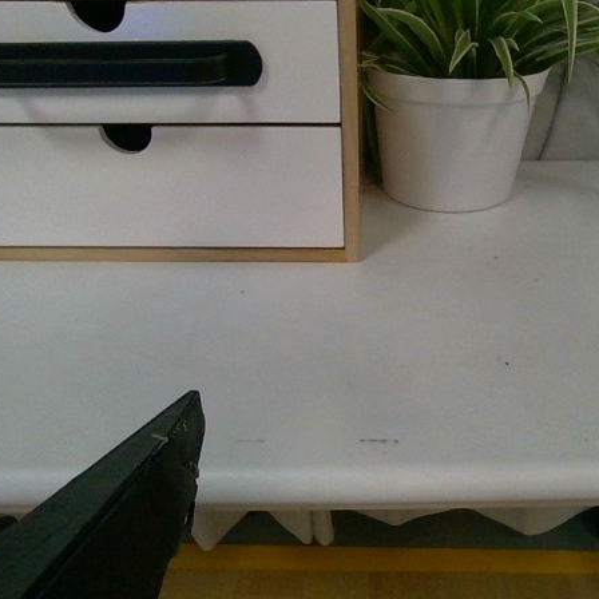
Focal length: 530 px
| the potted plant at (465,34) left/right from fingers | 7 cm right |
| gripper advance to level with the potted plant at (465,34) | 38 cm |
